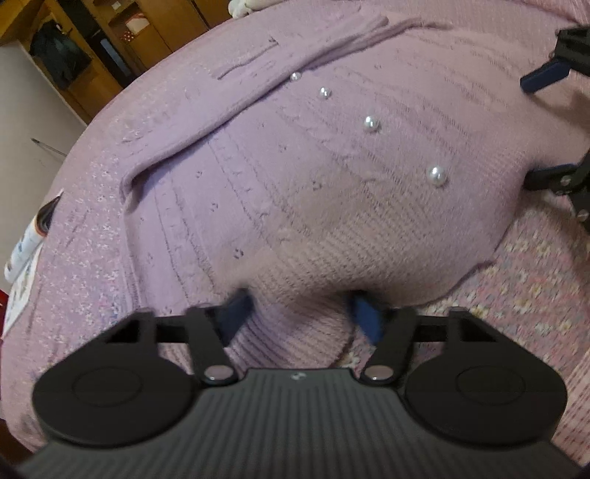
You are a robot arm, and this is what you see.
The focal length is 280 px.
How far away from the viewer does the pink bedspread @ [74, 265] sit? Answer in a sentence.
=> The image puts the pink bedspread @ [74, 265] at a depth of 24.7 centimetres.
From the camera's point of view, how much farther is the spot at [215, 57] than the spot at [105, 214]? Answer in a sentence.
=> The range offset of the spot at [215, 57] beyond the spot at [105, 214] is 24.6 centimetres.
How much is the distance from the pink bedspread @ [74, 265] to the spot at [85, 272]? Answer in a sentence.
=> As the crow flies, the pink bedspread @ [74, 265] to the spot at [85, 272] is 5.0 centimetres.
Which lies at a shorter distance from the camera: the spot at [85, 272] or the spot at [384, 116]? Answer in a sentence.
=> Checking the spot at [85, 272] against the spot at [384, 116], the one with less depth is the spot at [384, 116].
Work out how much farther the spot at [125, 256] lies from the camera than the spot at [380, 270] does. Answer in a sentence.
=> Subtracting the depth of the spot at [380, 270] from that of the spot at [125, 256] gives 7.5 centimetres.
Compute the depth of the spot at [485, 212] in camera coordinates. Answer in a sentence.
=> From the viewpoint of this photo, the spot at [485, 212] is 12.2 centimetres away.
